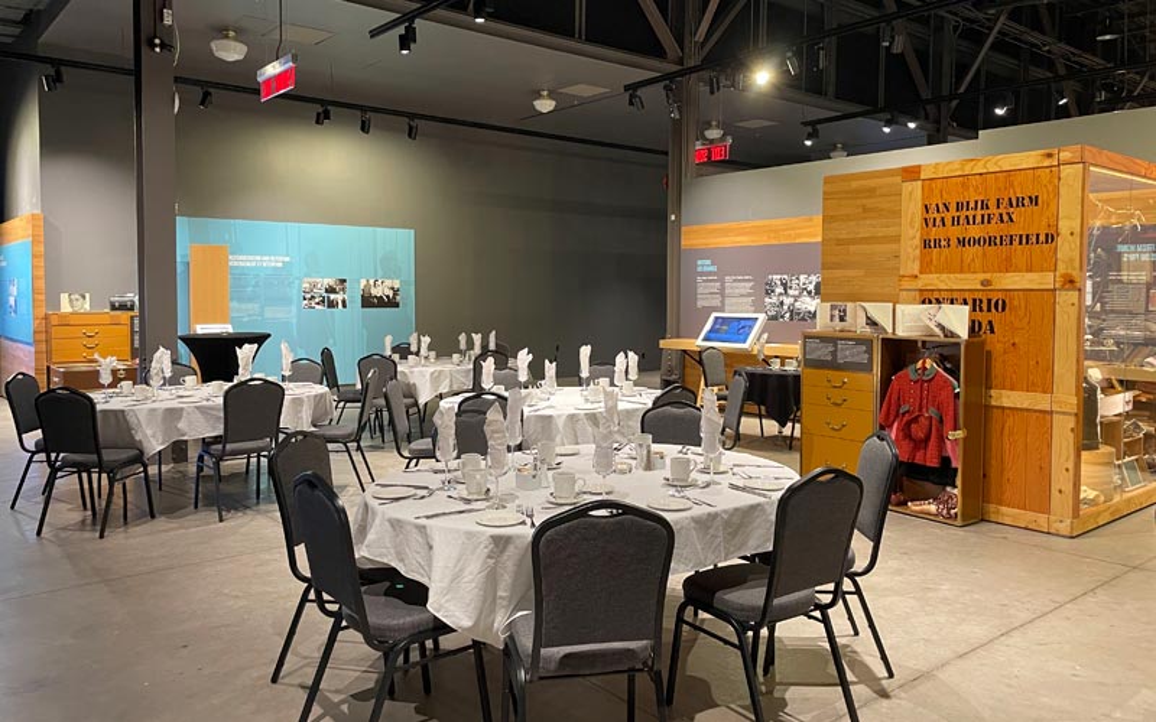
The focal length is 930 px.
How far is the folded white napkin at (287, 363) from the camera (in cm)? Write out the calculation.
Opposite edges: (285, 341), (286, 380)
Physical size ≈ 34.6 cm
Apparent size = √((286 - 285)² + (380 - 341)²) = 39 px
Depth = focal length · physical size / apparent size = 930 · 34.6 / 39 = 825.1 cm
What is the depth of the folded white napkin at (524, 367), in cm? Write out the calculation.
Opposite edges: (527, 347), (521, 383)
Physical size ≈ 29.6 cm
Apparent size = √((527 - 521)² + (383 - 347)²) = 36 px
Depth = focal length · physical size / apparent size = 930 · 29.6 / 36 = 764.7 cm
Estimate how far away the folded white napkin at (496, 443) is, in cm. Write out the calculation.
Opposite edges: (494, 403), (501, 474)
Physical size ≈ 28.8 cm
Apparent size = √((501 - 494)² + (474 - 403)²) = 71 px
Depth = focal length · physical size / apparent size = 930 · 28.8 / 71 = 377.2 cm
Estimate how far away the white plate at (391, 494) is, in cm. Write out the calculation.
Opposite edges: (370, 495), (416, 491)
Physical size ≈ 18.4 cm
Apparent size = √((416 - 370)² + (495 - 491)²) = 46 px
Depth = focal length · physical size / apparent size = 930 · 18.4 / 46 = 372.0 cm
